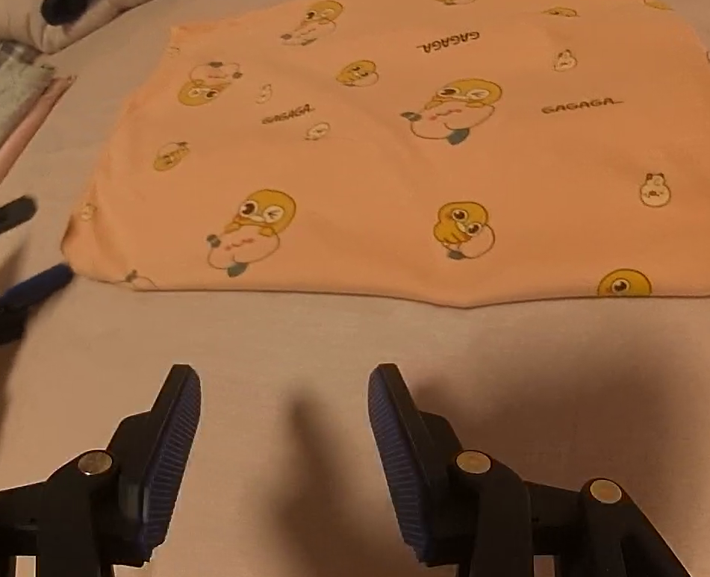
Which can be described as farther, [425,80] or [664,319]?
[425,80]

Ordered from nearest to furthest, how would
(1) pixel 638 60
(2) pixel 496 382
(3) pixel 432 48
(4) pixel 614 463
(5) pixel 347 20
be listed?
1. (4) pixel 614 463
2. (2) pixel 496 382
3. (1) pixel 638 60
4. (3) pixel 432 48
5. (5) pixel 347 20

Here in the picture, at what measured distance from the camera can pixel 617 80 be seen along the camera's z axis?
178 millimetres

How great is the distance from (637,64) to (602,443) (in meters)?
0.177

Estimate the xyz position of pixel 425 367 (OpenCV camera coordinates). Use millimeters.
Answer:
(25, 28, 158)

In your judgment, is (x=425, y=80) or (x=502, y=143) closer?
(x=502, y=143)

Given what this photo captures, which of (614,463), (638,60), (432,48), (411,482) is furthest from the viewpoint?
(432,48)

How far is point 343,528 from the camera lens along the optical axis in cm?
14.0

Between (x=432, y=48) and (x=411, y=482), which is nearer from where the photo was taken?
(x=411, y=482)

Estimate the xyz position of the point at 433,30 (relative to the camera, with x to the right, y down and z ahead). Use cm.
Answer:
(5.1, -15.1, 24.0)

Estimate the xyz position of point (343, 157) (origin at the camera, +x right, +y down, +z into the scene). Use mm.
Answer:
(-5, -64, 218)

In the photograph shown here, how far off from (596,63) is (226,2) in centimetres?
37.5

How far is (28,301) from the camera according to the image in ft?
0.865

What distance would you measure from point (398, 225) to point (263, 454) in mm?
106

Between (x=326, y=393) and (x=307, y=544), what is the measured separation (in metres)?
0.056

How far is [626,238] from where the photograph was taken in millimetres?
149

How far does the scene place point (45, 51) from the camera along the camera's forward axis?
611 millimetres

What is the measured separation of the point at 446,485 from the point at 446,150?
0.157m

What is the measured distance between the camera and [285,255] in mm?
203

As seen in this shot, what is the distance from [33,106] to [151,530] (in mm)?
596

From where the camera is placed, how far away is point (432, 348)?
0.160m

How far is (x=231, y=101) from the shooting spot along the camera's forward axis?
27.4cm

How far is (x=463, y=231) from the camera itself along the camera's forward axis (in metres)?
0.177
